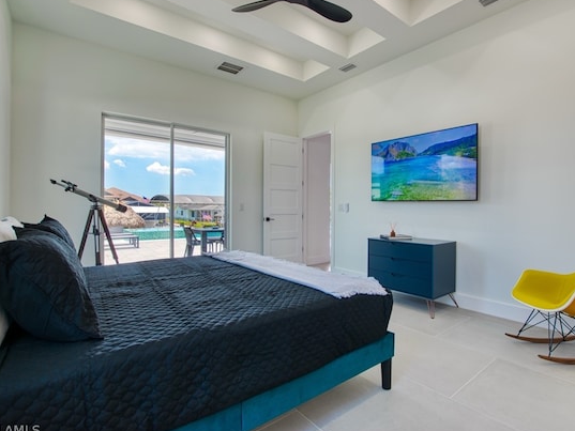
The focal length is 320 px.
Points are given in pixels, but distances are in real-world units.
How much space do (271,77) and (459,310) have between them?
151 inches

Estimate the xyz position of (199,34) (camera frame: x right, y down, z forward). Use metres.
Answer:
(-1.00, -2.08, 3.68)

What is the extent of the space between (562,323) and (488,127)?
187 centimetres

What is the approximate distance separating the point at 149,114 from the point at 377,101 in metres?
2.96

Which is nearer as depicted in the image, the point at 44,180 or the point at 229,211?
the point at 44,180

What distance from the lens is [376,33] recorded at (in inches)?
135

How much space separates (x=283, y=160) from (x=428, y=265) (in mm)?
2947

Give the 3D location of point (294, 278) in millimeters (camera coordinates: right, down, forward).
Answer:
(53, 399, 2001)

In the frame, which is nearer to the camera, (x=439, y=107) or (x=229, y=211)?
(x=439, y=107)

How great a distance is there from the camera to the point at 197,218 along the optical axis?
4.72 m

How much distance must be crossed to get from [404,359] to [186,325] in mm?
1632

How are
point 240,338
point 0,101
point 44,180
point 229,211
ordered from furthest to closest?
point 229,211
point 44,180
point 0,101
point 240,338

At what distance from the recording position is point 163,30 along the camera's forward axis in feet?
11.3

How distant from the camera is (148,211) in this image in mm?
4364

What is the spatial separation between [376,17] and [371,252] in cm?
245

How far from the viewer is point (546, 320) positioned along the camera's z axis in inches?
103

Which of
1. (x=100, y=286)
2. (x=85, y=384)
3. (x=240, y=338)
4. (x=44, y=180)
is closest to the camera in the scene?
(x=85, y=384)

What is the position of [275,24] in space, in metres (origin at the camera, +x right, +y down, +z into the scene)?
(-0.11, -1.96, 3.21)

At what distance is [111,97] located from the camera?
3.89m

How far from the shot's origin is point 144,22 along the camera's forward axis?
3354mm

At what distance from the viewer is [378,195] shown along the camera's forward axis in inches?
158

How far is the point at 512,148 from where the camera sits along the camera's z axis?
9.29 feet

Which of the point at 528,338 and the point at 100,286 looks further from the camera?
the point at 528,338
